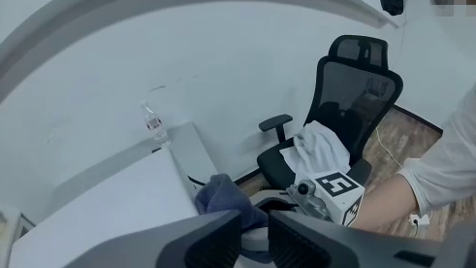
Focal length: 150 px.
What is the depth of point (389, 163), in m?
1.258
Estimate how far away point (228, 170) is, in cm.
111.4
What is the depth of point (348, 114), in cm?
75.7
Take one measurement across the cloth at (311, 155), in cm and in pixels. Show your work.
Physical size ≈ 33.5 cm
Edges: (290, 166), (340, 141)
Size in pixels = sqrt((340 - 290)^2 + (166 - 141)^2) = 56 px
